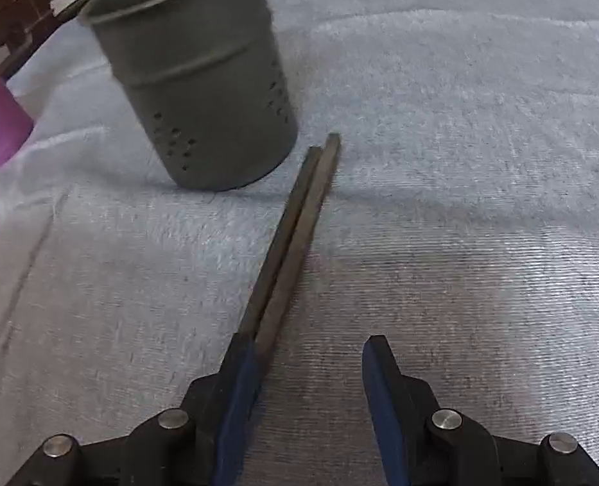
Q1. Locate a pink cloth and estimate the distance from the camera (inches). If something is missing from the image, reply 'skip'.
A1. skip

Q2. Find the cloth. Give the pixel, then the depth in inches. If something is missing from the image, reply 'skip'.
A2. 524,174, 6.4 inches

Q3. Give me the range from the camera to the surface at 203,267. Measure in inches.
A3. 6.4 inches

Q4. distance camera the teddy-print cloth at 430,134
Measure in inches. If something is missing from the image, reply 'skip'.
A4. skip

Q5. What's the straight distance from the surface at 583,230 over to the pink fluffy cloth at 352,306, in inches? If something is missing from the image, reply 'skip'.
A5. skip

